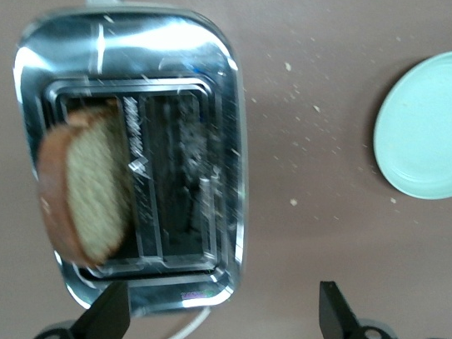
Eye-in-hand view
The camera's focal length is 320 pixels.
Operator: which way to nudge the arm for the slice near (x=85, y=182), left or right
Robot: Left for the slice near (x=85, y=182).
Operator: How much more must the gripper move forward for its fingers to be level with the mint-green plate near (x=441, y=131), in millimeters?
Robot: Looks like 284 millimeters.
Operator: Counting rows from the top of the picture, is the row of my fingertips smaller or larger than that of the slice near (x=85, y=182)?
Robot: The row number is larger for the fingertips.
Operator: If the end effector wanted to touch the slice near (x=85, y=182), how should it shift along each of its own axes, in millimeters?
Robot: Go 92 millimeters left, 48 millimeters up and 44 millimeters forward.
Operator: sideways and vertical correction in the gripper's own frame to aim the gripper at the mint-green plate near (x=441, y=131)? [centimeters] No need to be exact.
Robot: Shift 28 centimeters right and 9 centimeters up.
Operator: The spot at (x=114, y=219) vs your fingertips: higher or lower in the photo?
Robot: The spot at (x=114, y=219) is higher in the photo.
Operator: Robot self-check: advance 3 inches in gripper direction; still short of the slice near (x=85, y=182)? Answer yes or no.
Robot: no
